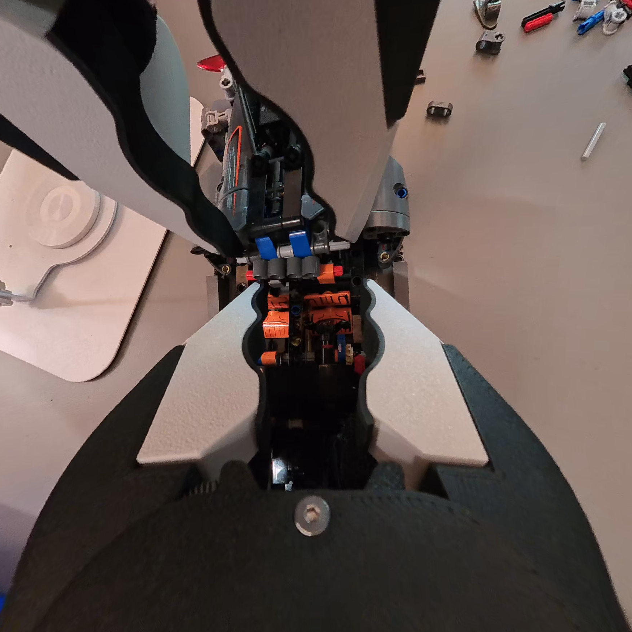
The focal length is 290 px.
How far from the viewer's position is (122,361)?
0.201 m

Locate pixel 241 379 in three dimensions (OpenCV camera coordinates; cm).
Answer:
(-2.1, 1.7, 8.0)

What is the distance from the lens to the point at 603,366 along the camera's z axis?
0.155 meters

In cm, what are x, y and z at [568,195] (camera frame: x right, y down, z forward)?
(14.7, -7.0, 17.1)

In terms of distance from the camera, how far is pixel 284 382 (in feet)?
0.468

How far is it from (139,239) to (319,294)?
0.146m

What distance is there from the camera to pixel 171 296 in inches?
7.96

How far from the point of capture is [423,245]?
18.0cm

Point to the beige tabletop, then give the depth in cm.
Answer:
(512, 266), 17.0 cm

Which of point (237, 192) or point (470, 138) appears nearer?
point (237, 192)

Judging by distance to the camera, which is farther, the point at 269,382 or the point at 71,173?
the point at 269,382

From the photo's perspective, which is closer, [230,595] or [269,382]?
[230,595]

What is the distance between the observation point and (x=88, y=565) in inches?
1.75

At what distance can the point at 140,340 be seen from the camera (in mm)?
201

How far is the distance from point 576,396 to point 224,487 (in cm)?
18.4

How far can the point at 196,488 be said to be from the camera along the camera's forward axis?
62 mm

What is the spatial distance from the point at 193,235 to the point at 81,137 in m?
0.040
